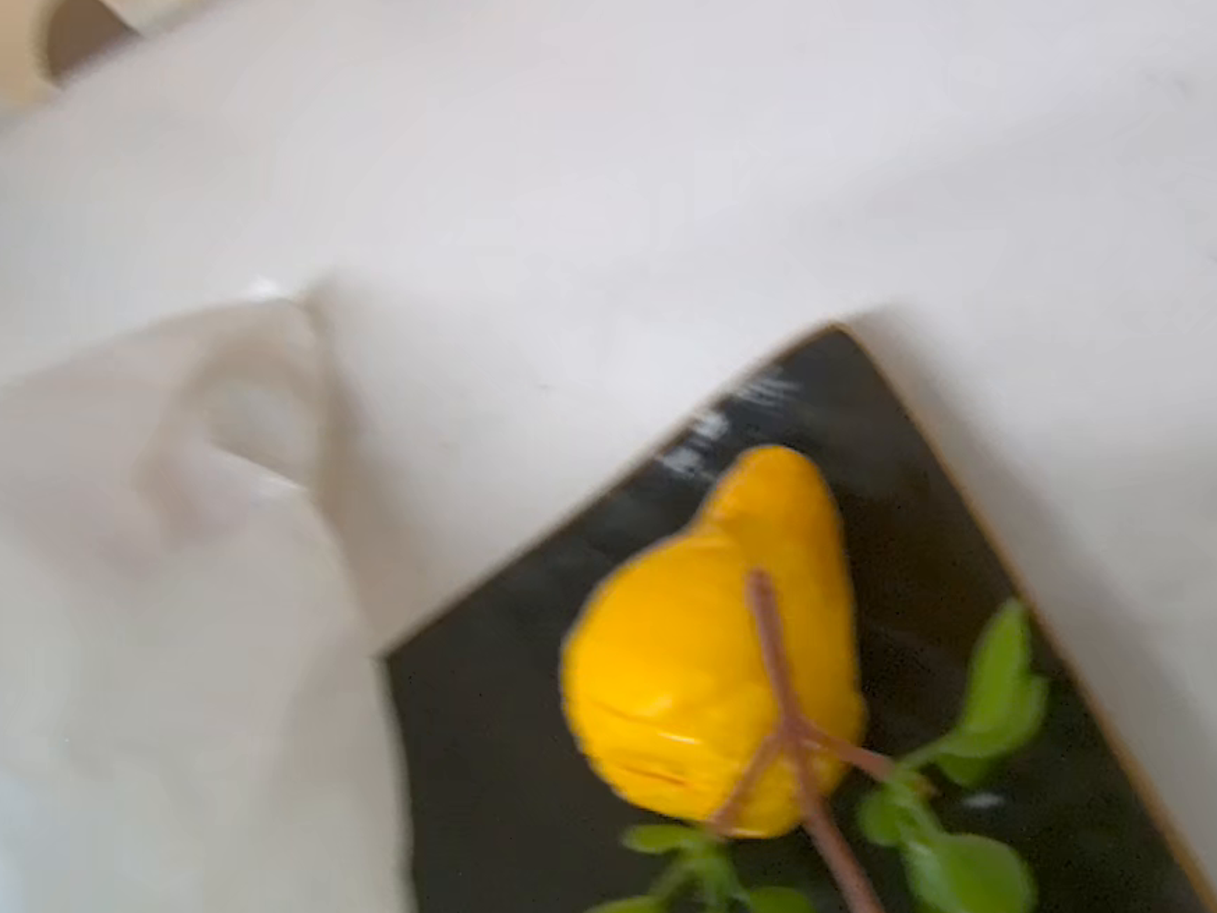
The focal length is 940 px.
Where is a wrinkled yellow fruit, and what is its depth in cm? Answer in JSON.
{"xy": [669, 700], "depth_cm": 18.7}
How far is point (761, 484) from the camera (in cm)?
22.4
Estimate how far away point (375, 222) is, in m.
0.396
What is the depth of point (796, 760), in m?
0.190
